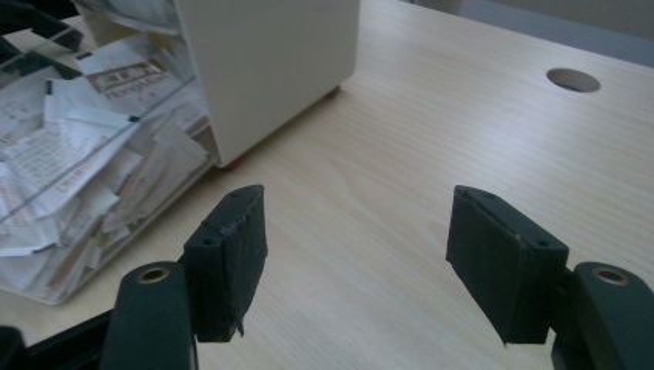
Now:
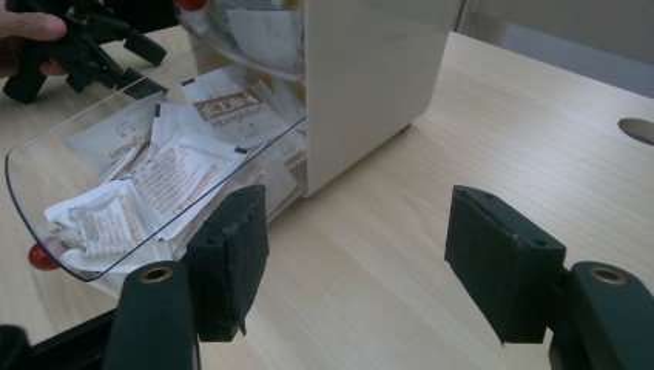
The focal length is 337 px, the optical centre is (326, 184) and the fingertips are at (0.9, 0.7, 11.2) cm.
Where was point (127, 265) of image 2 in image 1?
[4, 249]
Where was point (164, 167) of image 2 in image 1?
[44, 142]
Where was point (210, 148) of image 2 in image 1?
[102, 120]
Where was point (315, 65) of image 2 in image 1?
[191, 15]
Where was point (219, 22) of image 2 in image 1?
out of view
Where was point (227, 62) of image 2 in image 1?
[128, 32]
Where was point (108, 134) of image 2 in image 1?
out of view
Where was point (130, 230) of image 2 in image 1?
[10, 212]
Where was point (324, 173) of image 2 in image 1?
[238, 140]
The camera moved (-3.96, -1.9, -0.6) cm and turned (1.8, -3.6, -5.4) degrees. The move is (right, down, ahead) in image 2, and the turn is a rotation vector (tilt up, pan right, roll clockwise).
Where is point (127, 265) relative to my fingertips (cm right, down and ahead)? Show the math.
Match in image 1: (4, 249)
Lens distortion: small
Corrected for the turn = (4, 249) rotated by (-1.8, 3.6, 5.4) degrees = (36, 228)
Shift in x = 36 - 127 = -91 px
Pixels from centre = 36 - 326 = -290 px
Depth = (focal length · move right - pixels from centre · move ahead) / shift = (337 · (-3.96) - (-290) · (-0.6)) / (-91) = (-1334.52 - 174) / (-91) = -1508.52 / (-91) = 16.6 cm
Right of the camera ≈ -10.0 cm
Down from the camera ≈ 4.0 cm
From the fingertips = (right, down, depth) - fingertips = (-10.0, 4.0, 16.6) - (0.9, 0.7, 11.2) = (-10.9, 3.3, 5.4) cm
Is that point where the fingertips would close? no
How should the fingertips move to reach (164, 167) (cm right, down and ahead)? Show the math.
Match in image 1: (44, 142)
Lens distortion: small
Corrected for the turn = (44, 142) rotated by (-1.8, 3.6, 5.4) degrees = (84, 130)
Shift in x = 84 - 164 = -80 px
Pixels from centre = 84 - 326 = -242 px
Depth = (focal length · move right - pixels from centre · move ahead) / shift = (337 · (-3.96) - (-242) · (-0.6)) / (-80) = (-1334.52 - 145.2) / (-80) = -1479.72 / (-80) = 18.5 cm
Right of the camera = (x - centre x) · depth / focal length = (164 - 326) · 18.5 / 337 = -8.9 cm
Down from the camera = (y - centre y) · depth / focal length = (167 - 184) · 18.5 / 337 = -0.9 cm
From the fingertips = (right, down, depth) - fingertips = (-8.9, -0.9, 18.5) - (0.9, 0.7, 11.2) = (-9.8, -1.6, 7.3) cm
Is that point where the fingertips would close? no
